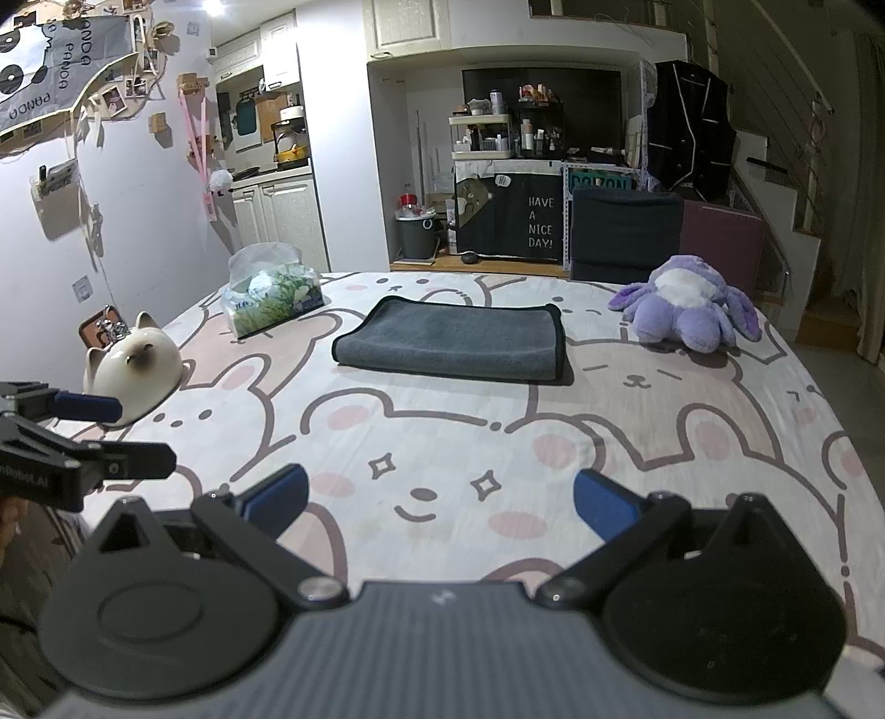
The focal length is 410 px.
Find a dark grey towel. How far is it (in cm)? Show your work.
Position in the image: (404, 335)
Edges: (350, 332), (564, 344)
Span in pixels = sqrt((564 - 350)^2 + (344 - 332)^2) = 214 px
Real span ≈ 29.7 cm
Distance from the camera = focal length * real span / span in pixels = 410 * 29.7 / 214 = 56.9 cm
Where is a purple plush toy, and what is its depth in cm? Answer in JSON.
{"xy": [680, 303], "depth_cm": 49.1}
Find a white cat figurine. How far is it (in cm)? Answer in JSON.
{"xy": [139, 368], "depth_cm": 46.3}
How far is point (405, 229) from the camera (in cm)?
230.8
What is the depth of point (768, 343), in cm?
50.5
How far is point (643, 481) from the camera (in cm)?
33.6
